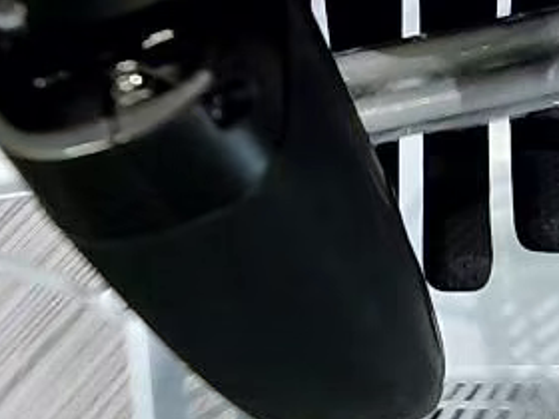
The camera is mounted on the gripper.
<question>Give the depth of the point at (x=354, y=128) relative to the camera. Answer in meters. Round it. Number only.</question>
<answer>0.07</answer>
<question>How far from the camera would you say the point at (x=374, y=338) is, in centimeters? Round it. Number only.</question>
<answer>8</answer>
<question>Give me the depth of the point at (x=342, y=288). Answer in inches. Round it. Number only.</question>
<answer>3</answer>
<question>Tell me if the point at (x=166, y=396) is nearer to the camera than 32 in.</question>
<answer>yes</answer>
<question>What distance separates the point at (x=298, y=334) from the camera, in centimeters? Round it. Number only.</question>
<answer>7</answer>
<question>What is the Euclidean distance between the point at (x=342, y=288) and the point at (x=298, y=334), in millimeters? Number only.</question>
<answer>8</answer>
